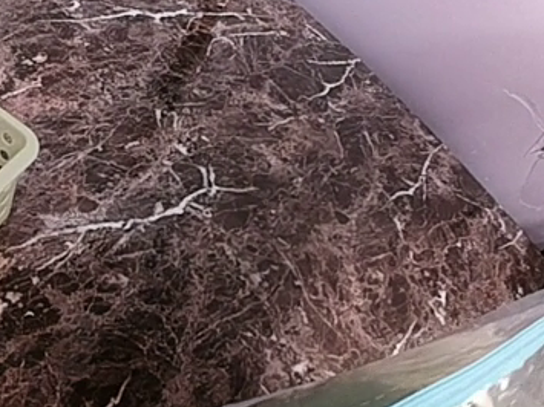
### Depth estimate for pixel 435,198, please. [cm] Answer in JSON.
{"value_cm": 62}

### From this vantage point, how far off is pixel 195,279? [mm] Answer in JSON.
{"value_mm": 393}

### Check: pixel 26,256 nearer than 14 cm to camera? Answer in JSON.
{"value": false}

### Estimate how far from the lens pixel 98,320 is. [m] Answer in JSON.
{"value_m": 0.33}

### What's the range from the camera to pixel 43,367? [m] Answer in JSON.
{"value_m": 0.30}

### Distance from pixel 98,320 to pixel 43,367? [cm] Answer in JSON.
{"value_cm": 5}

